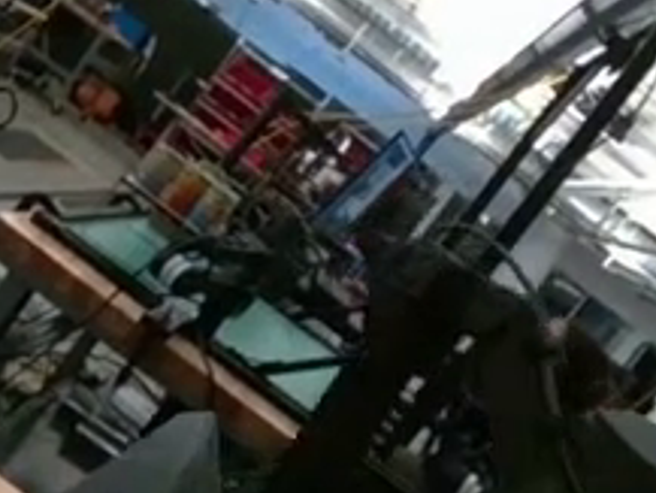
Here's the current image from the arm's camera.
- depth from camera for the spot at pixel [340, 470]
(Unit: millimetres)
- 743 mm
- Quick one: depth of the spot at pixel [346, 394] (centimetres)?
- 74.3 cm
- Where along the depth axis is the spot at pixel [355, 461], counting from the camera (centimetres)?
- 74.5 cm
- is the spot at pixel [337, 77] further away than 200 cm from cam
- yes
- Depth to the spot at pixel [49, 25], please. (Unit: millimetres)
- 5818 mm
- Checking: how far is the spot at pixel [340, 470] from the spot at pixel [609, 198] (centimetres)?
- 495.1 cm
